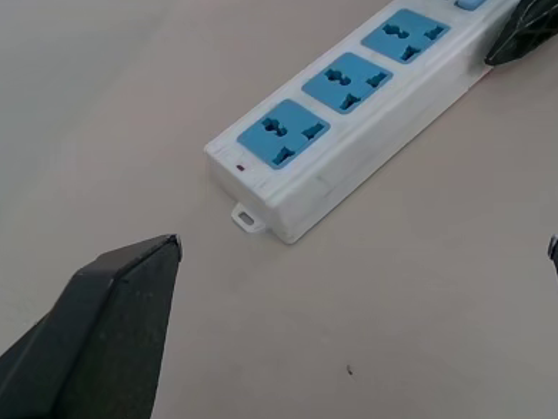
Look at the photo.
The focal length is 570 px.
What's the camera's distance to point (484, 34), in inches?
10
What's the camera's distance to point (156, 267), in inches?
4
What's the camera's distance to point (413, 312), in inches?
9
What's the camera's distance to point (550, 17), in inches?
10
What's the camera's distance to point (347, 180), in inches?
10
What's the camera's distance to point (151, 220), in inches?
11
